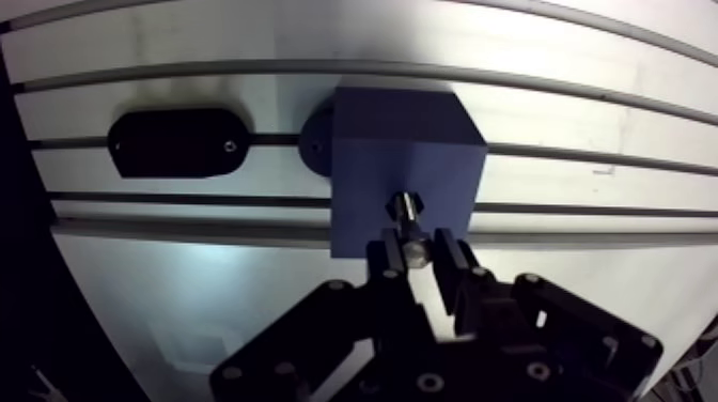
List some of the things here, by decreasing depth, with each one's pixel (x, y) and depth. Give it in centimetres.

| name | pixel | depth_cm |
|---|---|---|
| black plastic part | [315, 138] | 25.1 |
| black plastic part | [184, 143] | 24.6 |
| blue box | [386, 142] | 18.7 |

